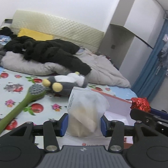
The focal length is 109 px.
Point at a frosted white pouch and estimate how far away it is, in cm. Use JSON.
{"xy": [88, 112], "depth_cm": 13.8}
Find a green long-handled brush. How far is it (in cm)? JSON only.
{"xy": [16, 112], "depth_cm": 41.5}
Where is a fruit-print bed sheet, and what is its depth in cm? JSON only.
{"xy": [16, 82], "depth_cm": 60.0}
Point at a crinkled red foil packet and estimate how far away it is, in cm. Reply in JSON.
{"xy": [141, 104], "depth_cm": 17.9}
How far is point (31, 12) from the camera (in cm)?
142.5
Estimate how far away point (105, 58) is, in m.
1.548
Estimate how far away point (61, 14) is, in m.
1.679
